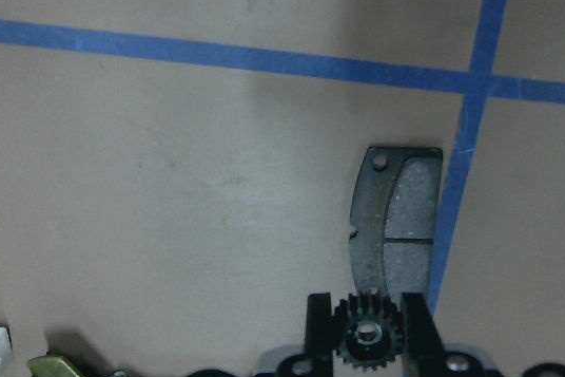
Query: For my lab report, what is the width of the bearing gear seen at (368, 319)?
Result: about 1.7 cm
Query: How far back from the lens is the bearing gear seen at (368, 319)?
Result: about 14.1 cm
